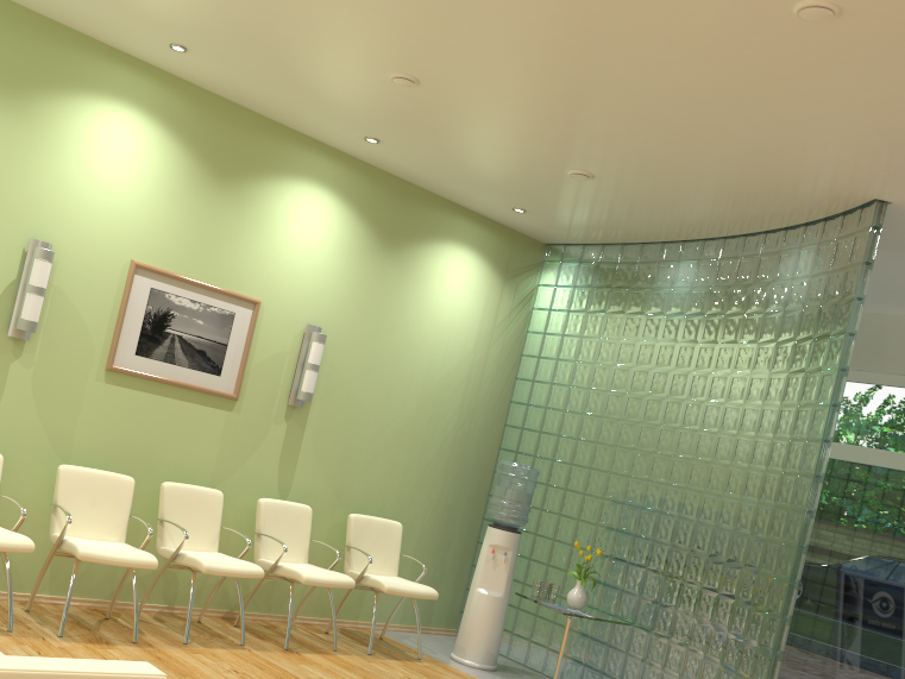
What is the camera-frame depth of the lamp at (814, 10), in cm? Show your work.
Edge pixels: (794, 10), (841, 10)
Physical span across the line of sight ~ 17.2 cm
Apparent span = 841 - 794 = 47 px
Focal length ~ 1050 px
Depth = focal length * physical span / apparent span = 1050 * 17.2 / 47 = 384.3 cm
